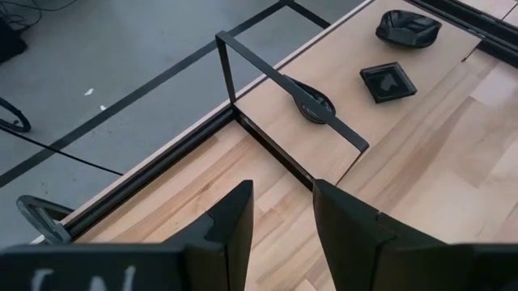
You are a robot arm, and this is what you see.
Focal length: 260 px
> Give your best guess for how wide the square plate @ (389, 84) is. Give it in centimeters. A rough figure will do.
Maybe 6 cm.
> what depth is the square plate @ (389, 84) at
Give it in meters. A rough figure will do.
The square plate @ (389, 84) sits about 0.39 m away.
